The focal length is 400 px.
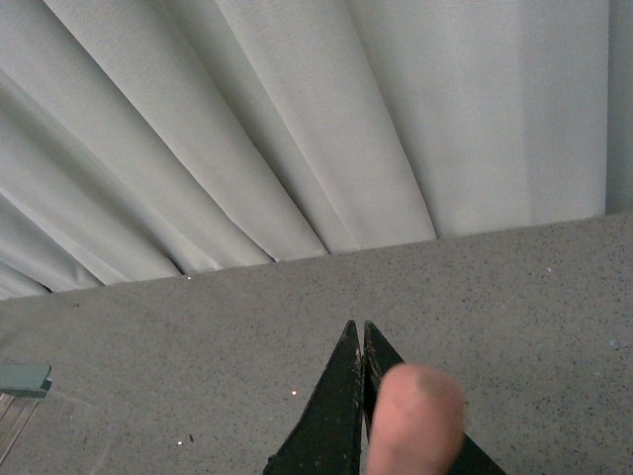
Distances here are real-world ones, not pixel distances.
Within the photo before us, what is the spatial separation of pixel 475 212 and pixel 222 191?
0.277m

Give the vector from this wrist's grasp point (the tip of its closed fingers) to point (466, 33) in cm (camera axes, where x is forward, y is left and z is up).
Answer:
(18.1, -10.0, 17.3)

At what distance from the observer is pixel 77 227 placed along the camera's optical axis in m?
0.564

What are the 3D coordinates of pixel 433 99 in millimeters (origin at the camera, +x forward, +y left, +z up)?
(342, -102, 125)

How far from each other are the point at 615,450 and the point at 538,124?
0.805 feet

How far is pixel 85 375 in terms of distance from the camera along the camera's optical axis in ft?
1.913

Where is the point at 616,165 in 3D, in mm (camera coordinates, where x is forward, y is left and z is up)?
(372, -286, 73)

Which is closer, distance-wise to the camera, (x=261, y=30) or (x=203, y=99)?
(x=261, y=30)

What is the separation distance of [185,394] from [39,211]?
329mm

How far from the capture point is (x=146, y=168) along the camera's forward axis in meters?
0.439

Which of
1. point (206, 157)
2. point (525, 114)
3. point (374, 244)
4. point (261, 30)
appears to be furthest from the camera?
point (374, 244)

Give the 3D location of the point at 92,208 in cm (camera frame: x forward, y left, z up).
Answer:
(54.6, 31.4, 4.7)

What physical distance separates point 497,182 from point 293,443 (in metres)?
0.379

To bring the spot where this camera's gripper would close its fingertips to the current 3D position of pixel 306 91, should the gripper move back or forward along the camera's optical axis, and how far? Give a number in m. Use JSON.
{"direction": "forward", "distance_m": 0.214}

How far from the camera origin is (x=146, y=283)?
0.660 metres

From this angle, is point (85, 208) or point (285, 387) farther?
point (85, 208)

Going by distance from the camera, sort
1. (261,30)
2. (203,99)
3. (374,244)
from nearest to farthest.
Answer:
(261,30), (203,99), (374,244)

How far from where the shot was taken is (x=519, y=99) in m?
0.301

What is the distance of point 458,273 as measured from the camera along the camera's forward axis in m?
0.414

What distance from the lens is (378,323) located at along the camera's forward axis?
420 mm

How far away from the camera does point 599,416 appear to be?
28.7 centimetres

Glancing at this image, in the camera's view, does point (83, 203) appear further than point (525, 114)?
Yes

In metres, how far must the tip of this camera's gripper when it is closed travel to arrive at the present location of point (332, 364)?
0.021

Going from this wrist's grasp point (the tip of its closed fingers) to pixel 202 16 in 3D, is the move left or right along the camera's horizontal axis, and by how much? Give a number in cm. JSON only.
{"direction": "left", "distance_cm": 10.2}

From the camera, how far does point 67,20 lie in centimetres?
29.6

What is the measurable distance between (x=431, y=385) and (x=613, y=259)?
37.6 cm

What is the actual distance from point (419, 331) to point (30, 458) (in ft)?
1.785
